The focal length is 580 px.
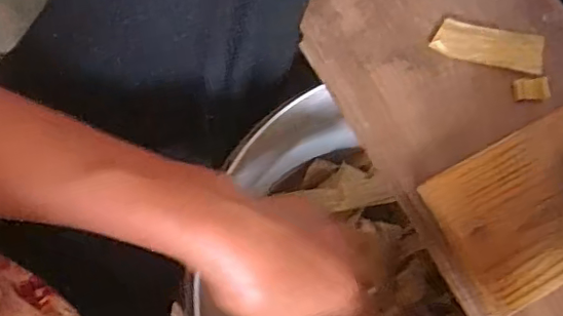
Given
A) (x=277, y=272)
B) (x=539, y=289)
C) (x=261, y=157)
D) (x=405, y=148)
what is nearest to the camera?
(x=277, y=272)

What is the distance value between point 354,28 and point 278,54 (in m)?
0.055

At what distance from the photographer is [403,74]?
0.387 metres

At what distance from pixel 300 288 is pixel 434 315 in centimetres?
31.7

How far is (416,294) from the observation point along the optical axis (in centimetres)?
54.9

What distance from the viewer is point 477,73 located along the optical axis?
0.385 m

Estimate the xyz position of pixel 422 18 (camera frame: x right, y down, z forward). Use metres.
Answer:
(0.096, -0.095, 0.396)

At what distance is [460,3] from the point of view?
39.8cm

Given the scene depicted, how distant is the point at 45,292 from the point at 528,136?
0.965 ft

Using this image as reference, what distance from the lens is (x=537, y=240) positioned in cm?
34.2

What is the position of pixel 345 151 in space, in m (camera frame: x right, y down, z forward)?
(0.067, -0.007, 0.607)

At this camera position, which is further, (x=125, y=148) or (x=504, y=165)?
(x=504, y=165)

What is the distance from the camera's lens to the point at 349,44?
1.274ft

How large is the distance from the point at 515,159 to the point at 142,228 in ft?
0.728

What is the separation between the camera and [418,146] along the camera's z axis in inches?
14.68

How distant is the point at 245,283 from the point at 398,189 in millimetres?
128

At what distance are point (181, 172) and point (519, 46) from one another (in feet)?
0.789

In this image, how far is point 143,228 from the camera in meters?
0.292

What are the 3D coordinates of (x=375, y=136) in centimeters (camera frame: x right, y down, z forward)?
(6.1, -1.4, 37.7)

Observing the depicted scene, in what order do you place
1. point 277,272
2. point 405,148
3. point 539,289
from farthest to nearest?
point 405,148
point 539,289
point 277,272

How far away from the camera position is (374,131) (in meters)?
0.378

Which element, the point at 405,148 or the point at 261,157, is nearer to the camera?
the point at 405,148

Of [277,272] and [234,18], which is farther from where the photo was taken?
[234,18]
